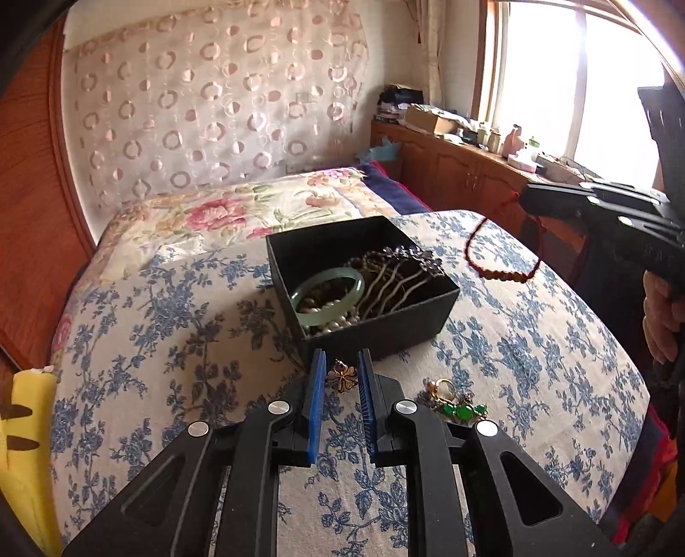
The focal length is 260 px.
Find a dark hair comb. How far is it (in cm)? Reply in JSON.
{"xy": [402, 265], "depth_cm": 22.0}
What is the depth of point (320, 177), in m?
1.278
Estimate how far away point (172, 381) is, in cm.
17.8
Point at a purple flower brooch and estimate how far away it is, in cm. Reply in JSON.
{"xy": [341, 377], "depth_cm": 12.5}
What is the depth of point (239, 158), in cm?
170.5
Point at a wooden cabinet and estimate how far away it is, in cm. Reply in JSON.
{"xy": [462, 171], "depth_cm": 133.6}
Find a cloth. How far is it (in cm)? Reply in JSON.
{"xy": [171, 342], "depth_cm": 20.7}
